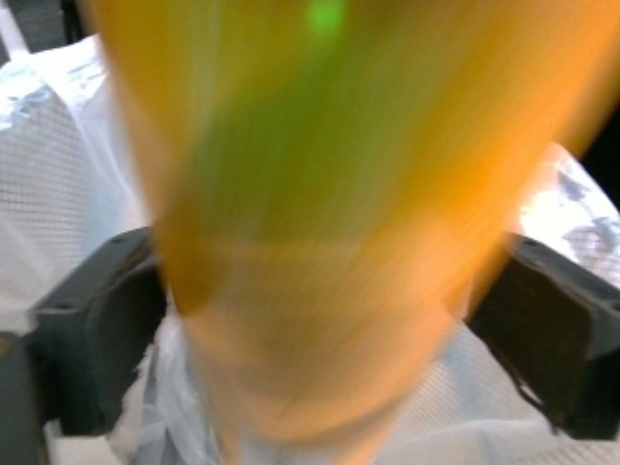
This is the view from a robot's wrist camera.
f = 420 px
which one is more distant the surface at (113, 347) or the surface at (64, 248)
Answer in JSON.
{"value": "surface at (64, 248)"}
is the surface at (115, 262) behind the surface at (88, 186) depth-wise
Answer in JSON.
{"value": false}
